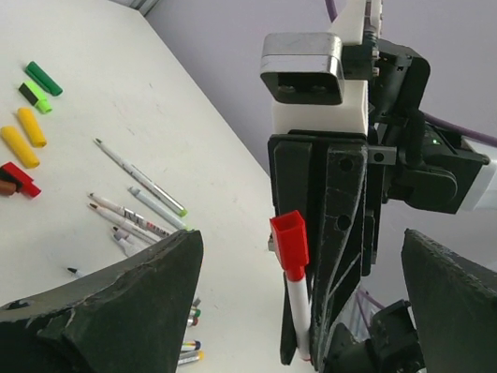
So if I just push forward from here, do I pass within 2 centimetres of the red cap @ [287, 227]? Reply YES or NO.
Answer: YES
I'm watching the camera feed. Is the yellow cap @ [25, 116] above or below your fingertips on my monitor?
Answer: In the camera image, the yellow cap @ [25, 116] is above the fingertips.
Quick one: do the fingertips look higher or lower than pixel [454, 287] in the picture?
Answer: The fingertips are higher in the picture.
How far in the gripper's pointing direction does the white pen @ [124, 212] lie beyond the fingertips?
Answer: 14.7 centimetres from the fingertips.
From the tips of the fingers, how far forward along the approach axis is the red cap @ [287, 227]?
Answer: The red cap @ [287, 227]: 0.8 centimetres.
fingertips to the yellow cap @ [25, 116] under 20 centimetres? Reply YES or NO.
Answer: NO
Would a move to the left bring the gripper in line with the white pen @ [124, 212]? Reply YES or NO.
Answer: YES
